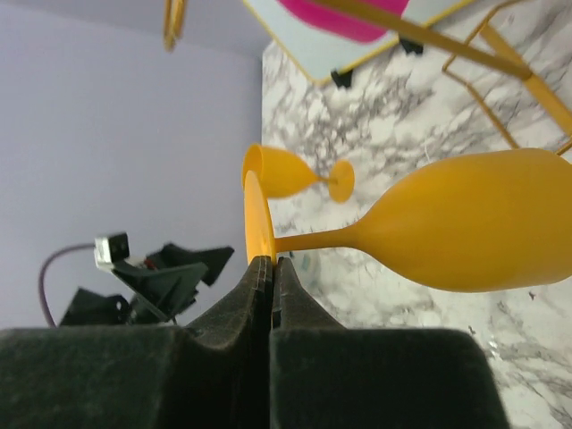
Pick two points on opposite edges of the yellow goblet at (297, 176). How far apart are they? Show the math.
True size ≈ 18.4 cm
Edge pixels: (242, 167), (353, 187)
Size in pixels = √((353 - 242)² + (187 - 167)²) = 113 px
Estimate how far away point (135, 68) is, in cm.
84.9
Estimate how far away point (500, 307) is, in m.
0.355
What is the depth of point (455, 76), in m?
0.407
